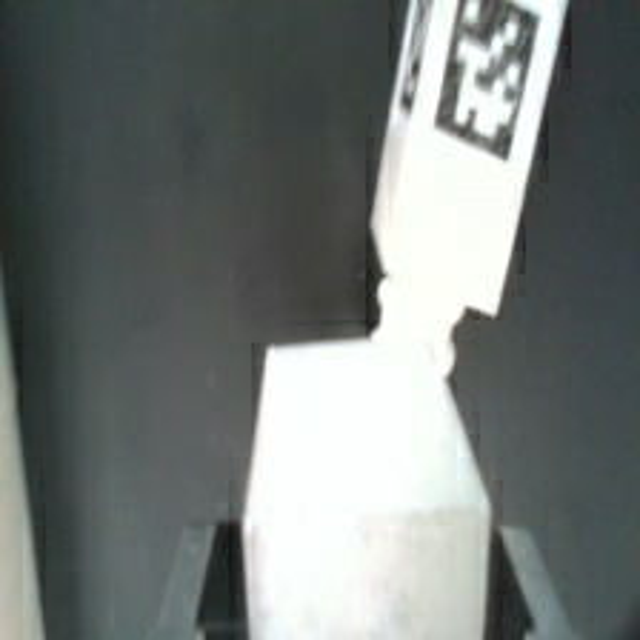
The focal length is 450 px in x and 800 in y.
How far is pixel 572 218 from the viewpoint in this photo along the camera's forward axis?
5.68 inches

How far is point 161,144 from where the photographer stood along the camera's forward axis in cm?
13.7

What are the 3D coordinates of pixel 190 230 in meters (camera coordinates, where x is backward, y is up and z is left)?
(-0.142, 0.015, 0.042)

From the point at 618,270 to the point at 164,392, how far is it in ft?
0.50

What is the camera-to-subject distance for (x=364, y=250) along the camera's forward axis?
145mm

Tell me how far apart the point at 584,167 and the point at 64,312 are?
16.7 centimetres

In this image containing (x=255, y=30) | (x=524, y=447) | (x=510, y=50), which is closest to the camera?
(x=510, y=50)

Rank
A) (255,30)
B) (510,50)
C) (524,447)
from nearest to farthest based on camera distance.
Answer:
1. (510,50)
2. (255,30)
3. (524,447)

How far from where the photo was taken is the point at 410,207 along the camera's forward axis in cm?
11.3

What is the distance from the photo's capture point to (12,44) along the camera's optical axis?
13.0 centimetres

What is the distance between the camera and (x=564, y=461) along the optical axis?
160mm

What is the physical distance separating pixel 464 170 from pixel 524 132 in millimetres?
15

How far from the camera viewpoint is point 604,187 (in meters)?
0.14

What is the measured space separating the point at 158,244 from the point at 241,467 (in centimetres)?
5.0

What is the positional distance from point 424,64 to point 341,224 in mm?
44

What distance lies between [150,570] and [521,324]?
138 mm

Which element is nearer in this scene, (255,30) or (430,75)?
(430,75)

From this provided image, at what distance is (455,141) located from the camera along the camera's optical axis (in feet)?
0.36

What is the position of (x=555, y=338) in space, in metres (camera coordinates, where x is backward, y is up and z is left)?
(-0.152, -0.004, -0.077)

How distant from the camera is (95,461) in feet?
0.51

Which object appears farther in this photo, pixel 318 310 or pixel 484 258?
pixel 318 310

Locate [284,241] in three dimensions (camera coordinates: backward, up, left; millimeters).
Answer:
(-143, 13, 13)

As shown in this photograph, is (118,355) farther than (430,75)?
Yes
